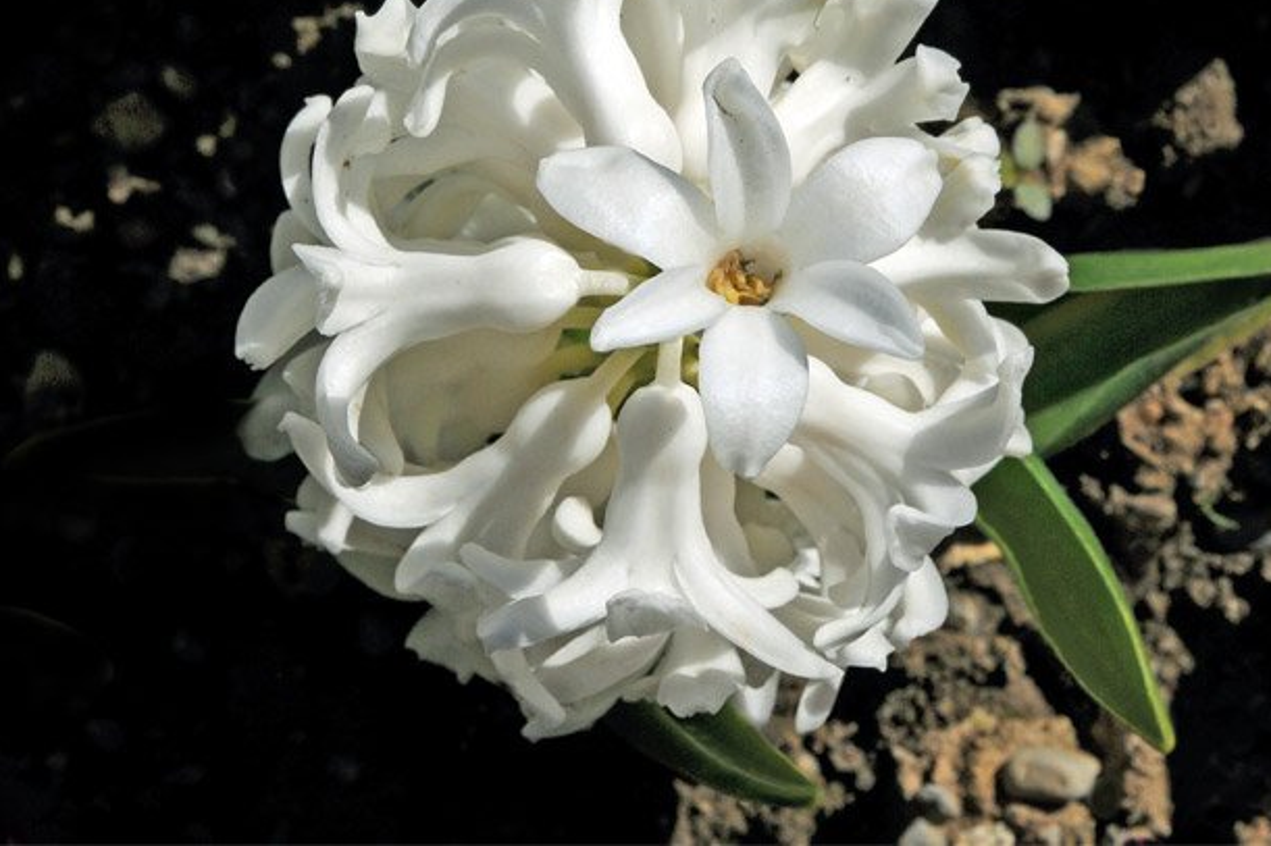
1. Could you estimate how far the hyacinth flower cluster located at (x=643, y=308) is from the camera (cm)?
25.3 cm or so.
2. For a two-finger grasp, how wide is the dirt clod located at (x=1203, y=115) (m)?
Around 0.011 m, I'd say.
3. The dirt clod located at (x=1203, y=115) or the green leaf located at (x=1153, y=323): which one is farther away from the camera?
Farther: the dirt clod
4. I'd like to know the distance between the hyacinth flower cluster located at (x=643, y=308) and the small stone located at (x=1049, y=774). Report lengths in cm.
I get 13.2 cm.
